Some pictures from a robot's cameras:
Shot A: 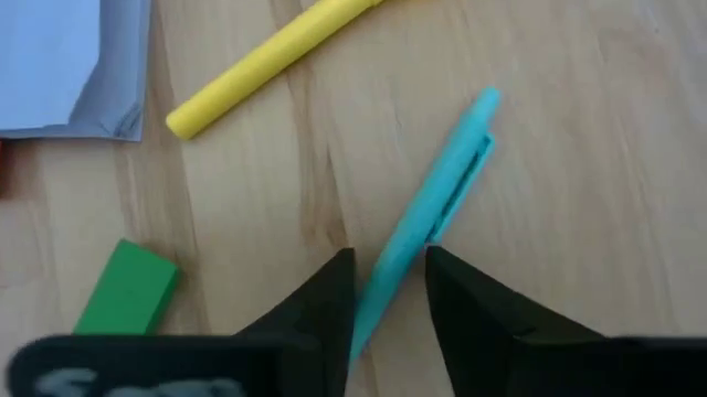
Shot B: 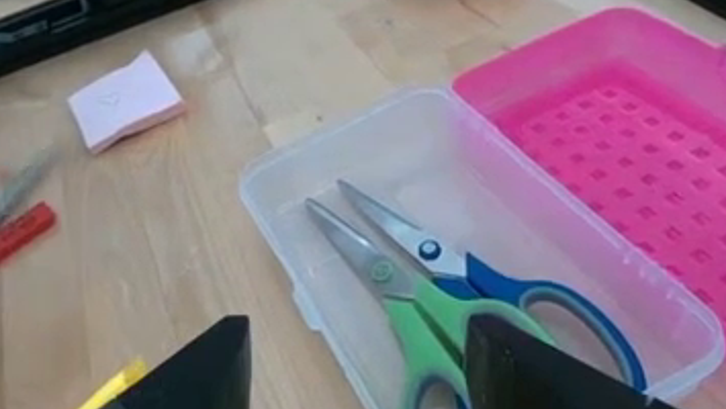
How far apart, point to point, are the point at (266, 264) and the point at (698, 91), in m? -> roughly 0.256 m
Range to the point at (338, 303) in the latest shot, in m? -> roughly 0.332 m
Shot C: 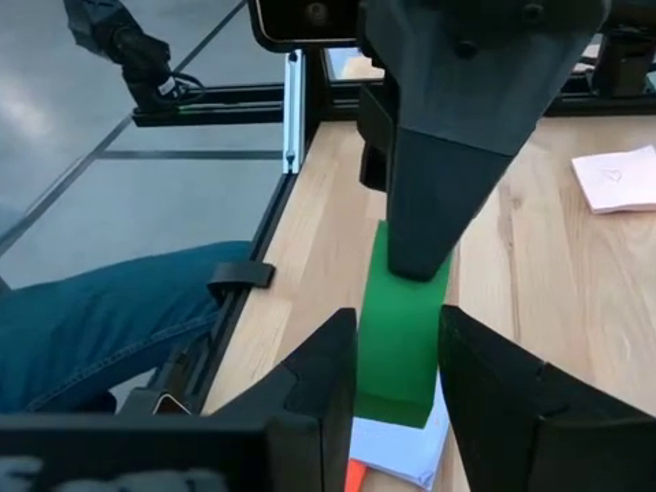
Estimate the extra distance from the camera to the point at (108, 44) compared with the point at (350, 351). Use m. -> roughly 0.471 m
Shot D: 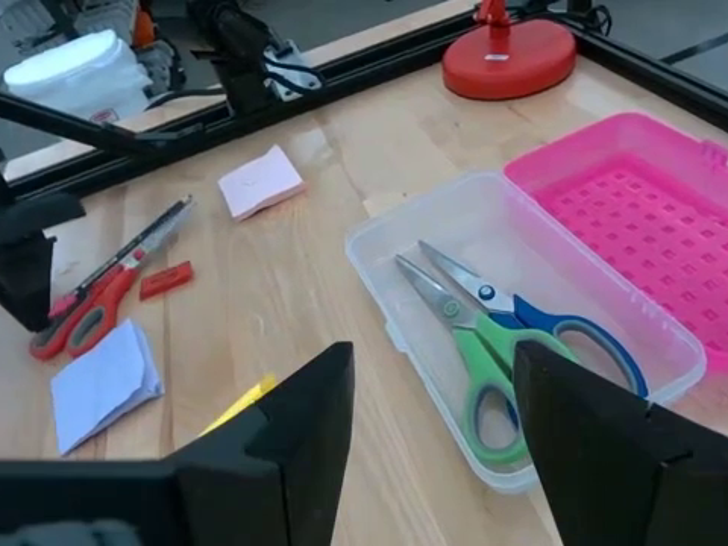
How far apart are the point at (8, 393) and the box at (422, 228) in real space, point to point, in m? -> roughly 0.346 m
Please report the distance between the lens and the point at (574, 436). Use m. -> roughly 0.077 m
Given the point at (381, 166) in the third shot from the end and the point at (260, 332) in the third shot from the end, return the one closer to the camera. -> the point at (260, 332) in the third shot from the end
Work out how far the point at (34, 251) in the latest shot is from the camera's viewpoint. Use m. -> roughly 0.383 m
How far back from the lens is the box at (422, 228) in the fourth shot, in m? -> roughly 0.382 m
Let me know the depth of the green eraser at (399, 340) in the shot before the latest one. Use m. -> roughly 0.108 m
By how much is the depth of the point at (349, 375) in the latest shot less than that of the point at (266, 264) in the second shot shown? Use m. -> 0.266 m
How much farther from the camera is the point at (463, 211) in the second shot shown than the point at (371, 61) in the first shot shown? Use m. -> 0.249 m
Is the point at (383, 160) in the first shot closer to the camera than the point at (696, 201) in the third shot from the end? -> yes
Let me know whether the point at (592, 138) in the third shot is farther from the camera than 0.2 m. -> yes
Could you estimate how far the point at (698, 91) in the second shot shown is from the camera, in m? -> roughly 0.386 m
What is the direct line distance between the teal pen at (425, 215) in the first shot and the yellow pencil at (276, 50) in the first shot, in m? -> roughly 0.068 m
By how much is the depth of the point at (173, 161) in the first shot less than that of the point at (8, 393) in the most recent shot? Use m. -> 0.278 m
